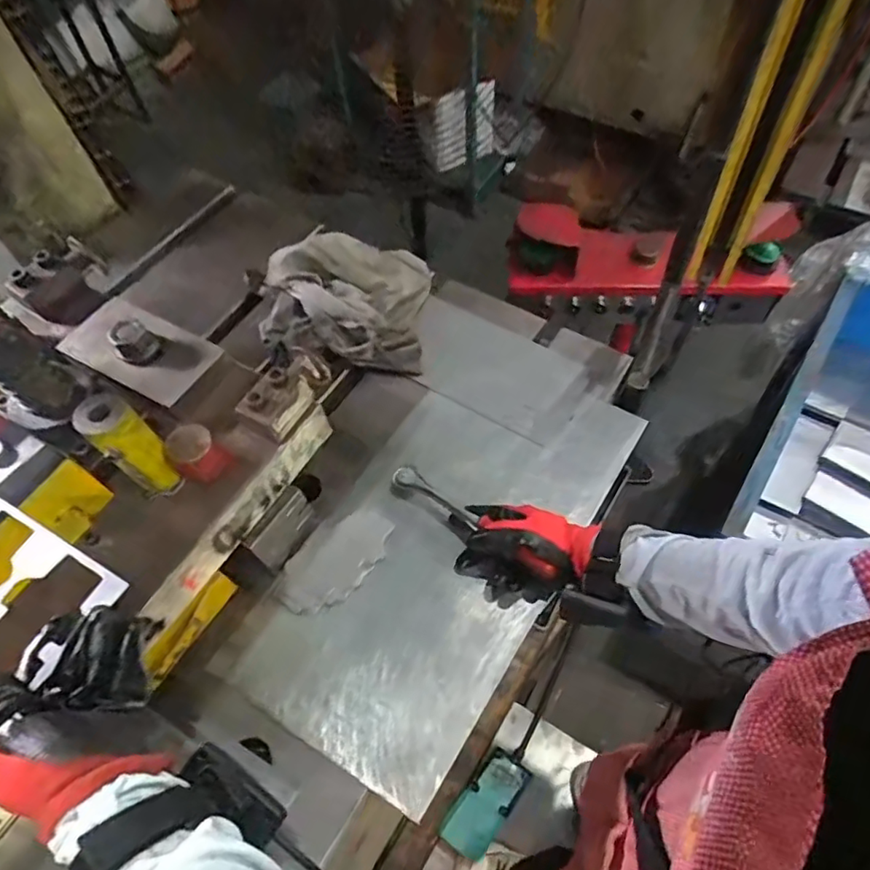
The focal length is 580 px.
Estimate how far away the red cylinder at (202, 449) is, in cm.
52.1
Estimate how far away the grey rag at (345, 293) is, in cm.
76.3
